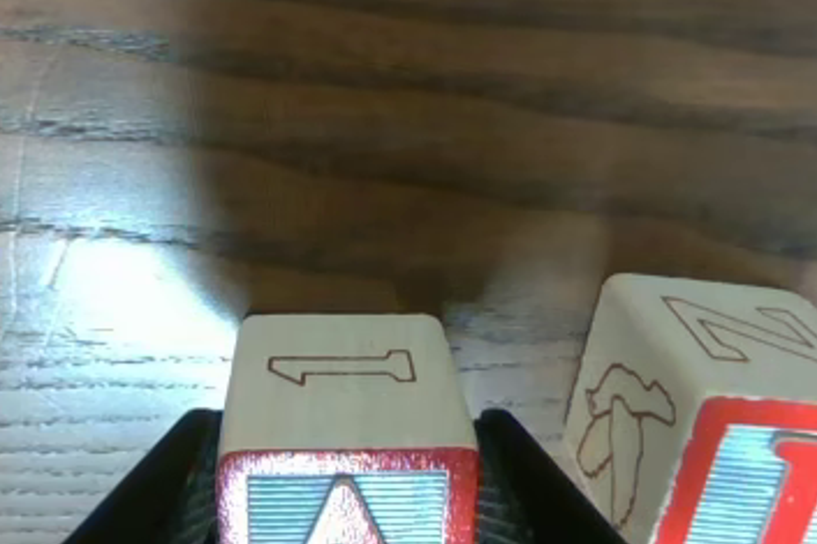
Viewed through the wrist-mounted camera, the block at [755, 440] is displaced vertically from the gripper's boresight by 0.4 in up.
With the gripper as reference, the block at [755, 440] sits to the right.
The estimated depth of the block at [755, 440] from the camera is 3.3 in.
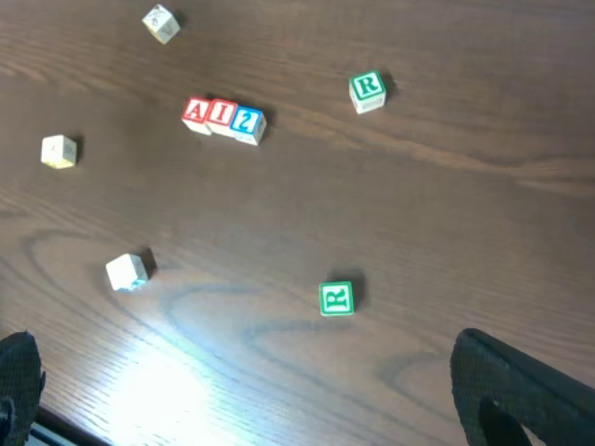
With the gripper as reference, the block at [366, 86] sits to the right.
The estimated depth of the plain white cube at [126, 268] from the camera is 18.1 in.
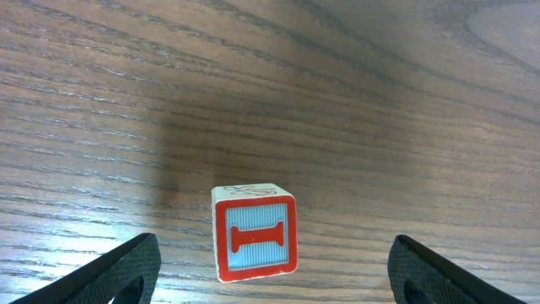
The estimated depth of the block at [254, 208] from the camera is 3.8 in.
